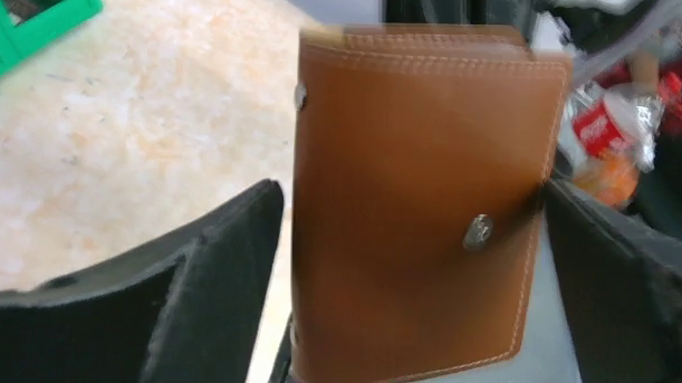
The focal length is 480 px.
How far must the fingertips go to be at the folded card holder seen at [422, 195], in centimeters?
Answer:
2.6
